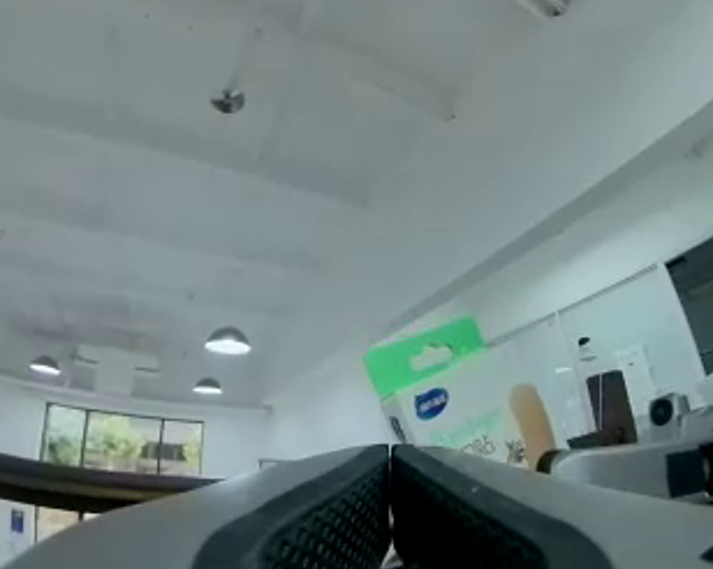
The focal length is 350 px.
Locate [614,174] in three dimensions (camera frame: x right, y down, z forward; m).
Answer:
(1.660, -0.724, 1.861)

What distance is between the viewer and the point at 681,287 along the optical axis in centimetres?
458.8

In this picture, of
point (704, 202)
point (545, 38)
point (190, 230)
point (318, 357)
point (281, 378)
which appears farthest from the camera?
point (281, 378)

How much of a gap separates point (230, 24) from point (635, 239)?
15.473 feet

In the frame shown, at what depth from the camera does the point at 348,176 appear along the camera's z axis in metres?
4.195

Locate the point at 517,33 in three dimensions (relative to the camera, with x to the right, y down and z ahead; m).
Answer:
(1.377, -2.243, 2.497)

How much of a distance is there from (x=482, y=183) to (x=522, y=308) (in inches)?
100.18

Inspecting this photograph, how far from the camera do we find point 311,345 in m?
5.913

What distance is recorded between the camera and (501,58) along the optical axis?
271.7 centimetres

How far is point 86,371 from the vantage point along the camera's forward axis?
6.777 m

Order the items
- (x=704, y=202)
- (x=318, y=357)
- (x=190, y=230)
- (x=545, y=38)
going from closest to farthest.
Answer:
(x=545, y=38)
(x=704, y=202)
(x=190, y=230)
(x=318, y=357)

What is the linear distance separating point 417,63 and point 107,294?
6265 mm

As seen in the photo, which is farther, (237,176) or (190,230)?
(190,230)

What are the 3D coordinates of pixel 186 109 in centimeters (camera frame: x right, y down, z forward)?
(-172.8, -173.7, 315.5)

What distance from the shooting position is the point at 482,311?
528.3cm

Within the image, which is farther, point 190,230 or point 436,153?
point 190,230

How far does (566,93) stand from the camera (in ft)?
7.018

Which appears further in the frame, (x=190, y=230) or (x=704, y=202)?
(x=190, y=230)

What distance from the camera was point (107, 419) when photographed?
23.381 ft

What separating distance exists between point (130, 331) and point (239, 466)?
3.891 m

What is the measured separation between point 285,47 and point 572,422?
17.323ft

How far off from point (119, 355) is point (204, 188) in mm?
4380

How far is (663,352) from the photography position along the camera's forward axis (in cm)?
298.2
